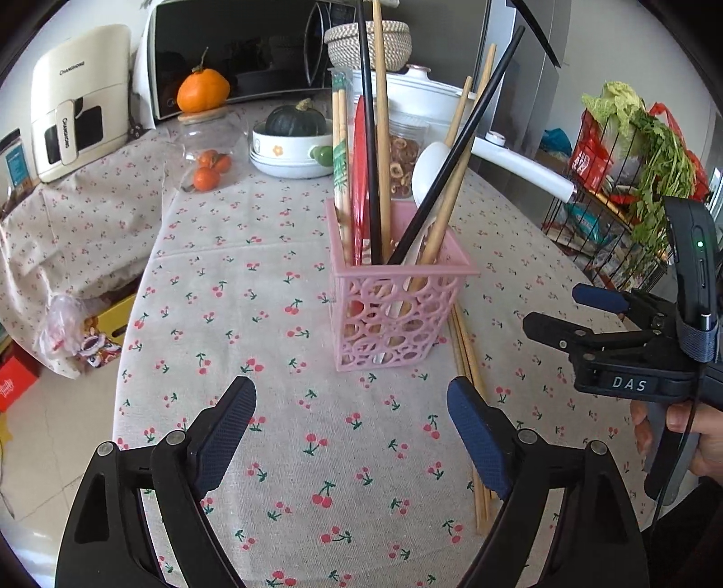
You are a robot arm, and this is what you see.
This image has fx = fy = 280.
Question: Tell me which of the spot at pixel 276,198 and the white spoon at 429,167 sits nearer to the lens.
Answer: The white spoon at 429,167

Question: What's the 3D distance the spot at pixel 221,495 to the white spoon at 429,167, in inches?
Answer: Approximately 9.4 inches

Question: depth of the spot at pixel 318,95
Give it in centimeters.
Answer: Approximately 54.4 centimeters

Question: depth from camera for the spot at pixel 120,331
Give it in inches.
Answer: Approximately 17.5 inches

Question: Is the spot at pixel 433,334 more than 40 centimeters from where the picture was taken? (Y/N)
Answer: N

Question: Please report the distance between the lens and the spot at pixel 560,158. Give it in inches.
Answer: Approximately 67.9 inches

